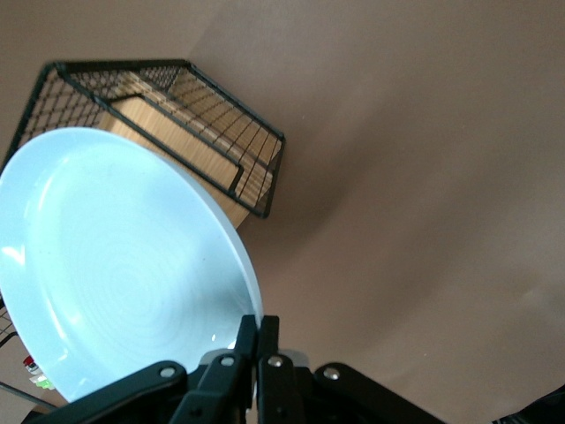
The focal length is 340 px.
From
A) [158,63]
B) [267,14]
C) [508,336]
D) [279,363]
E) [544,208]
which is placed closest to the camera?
[279,363]

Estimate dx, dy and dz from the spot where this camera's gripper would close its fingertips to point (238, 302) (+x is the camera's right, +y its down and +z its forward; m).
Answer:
(-0.012, -0.016, 0.004)

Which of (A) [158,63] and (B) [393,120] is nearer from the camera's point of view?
(A) [158,63]

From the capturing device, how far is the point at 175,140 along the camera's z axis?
0.968ft

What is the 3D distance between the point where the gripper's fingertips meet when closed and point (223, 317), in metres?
0.025

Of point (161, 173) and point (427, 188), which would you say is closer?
point (161, 173)

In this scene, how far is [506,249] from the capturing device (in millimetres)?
508

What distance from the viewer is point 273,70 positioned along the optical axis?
41.9 cm

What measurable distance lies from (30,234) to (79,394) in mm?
100

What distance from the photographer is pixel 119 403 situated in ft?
0.315

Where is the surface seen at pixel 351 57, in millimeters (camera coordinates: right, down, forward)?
(81, -187, 409)

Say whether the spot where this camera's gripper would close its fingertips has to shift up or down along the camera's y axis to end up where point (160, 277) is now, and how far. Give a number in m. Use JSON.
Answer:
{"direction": "up", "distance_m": 0.024}

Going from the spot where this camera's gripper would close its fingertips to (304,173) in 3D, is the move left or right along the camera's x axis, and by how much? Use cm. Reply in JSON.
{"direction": "right", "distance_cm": 3.7}

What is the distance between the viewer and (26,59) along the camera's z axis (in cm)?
42.6

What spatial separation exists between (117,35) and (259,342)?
429mm

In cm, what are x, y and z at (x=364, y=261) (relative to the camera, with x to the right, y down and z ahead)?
(12.2, 7.4, 52.7)

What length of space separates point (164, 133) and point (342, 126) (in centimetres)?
23.7

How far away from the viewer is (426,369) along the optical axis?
0.620m

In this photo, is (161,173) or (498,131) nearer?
(161,173)

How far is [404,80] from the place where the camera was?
0.416 m

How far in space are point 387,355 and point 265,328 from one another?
545 millimetres

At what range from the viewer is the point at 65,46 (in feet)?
1.371

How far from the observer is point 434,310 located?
562 mm

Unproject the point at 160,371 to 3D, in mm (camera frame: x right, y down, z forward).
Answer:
(-40, 51, 110)

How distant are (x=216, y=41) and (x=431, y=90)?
26.9cm

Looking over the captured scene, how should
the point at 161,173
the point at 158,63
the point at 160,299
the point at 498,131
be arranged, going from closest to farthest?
the point at 161,173, the point at 160,299, the point at 158,63, the point at 498,131

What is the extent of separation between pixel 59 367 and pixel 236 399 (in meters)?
0.166
